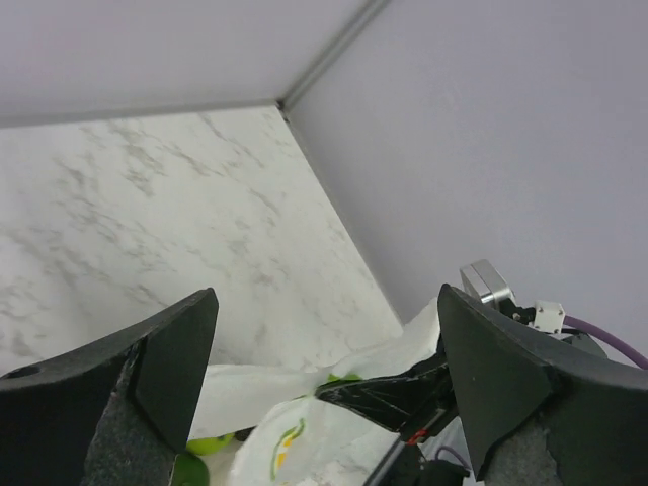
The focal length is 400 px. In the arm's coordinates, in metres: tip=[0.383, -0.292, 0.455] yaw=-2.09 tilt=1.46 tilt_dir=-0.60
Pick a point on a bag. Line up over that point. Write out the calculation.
Bag: at (334, 425)
Where the gripper would land: (91, 424)
Error right in the image: about 0.161 m
Error up in the image: about -0.013 m
Image right, in the arm's axes = (cos(yaw), sin(yaw)) = (cos(-2.09), sin(-2.09)) = (-0.496, -0.868)
Image up, in the arm's axes = (-sin(yaw), cos(yaw)) = (0.868, -0.496)
Move = error right * image right + error up * image up = 0.161 * (-0.496, -0.868) + (-0.013) * (0.868, -0.496) = (-0.091, -0.133) m
Target = tip + move = (0.383, -0.292) + (-0.091, -0.133) = (0.292, -0.425) m
Length of the move = sqrt((-0.091)^2 + (-0.133)^2) = 0.161 m
Already lined up (within 0.02 m)? 0.161 >= 0.02, so no
